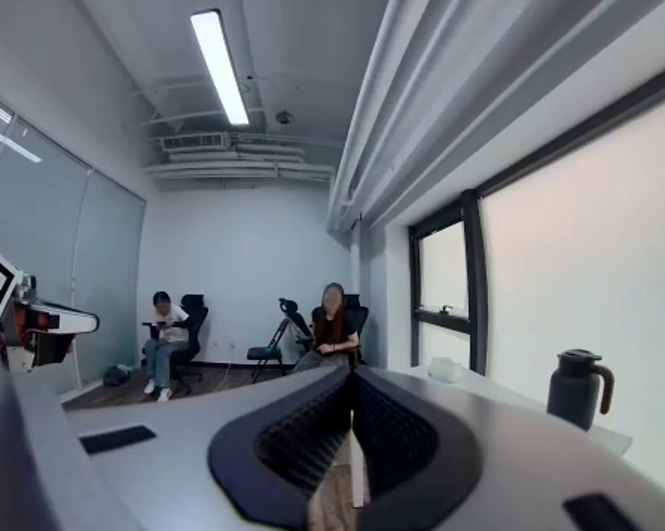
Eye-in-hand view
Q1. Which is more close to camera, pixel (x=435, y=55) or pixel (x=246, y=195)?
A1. Pixel (x=435, y=55)

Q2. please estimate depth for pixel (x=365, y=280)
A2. Around 2.87 m

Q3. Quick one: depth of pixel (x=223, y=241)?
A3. Around 3.05 m

